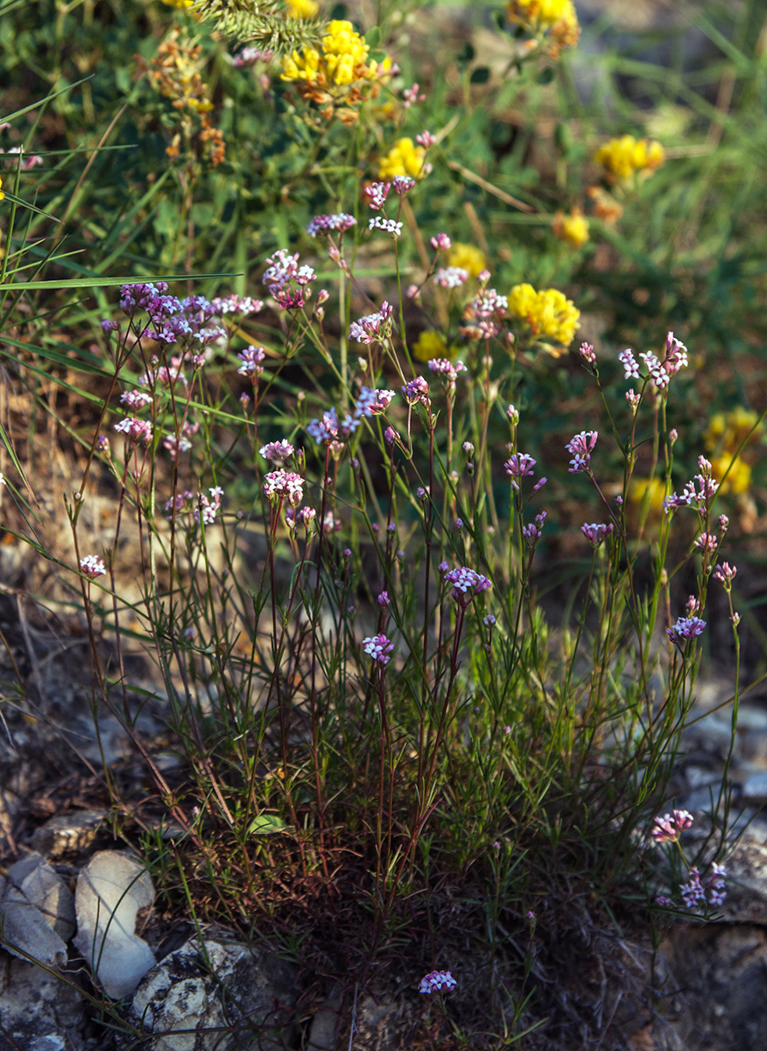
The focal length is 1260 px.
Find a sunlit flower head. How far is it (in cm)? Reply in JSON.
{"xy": [545, 314], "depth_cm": 57.7}
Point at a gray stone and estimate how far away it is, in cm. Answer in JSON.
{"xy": [114, 920], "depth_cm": 49.4}
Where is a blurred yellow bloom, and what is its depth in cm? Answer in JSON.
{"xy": [334, 59], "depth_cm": 56.0}
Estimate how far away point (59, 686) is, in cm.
59.7
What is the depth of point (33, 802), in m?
0.549
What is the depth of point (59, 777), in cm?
56.5
